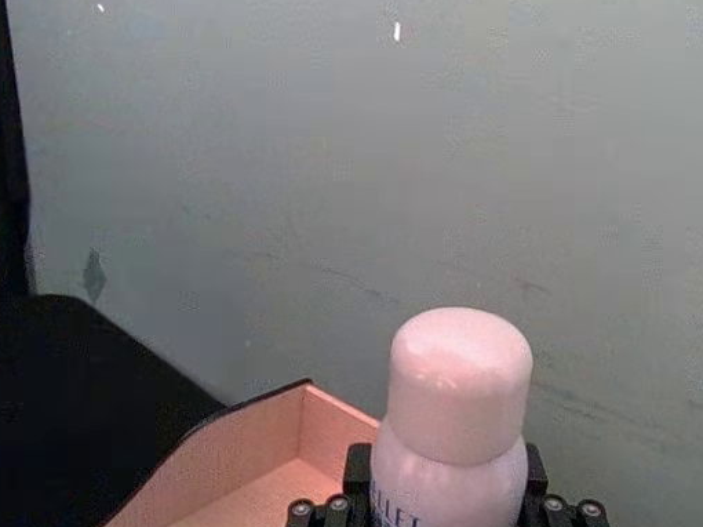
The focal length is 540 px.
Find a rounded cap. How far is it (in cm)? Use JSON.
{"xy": [462, 363], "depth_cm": 11.8}
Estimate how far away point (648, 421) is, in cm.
30.3
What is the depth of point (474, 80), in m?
0.331
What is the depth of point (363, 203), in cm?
40.5
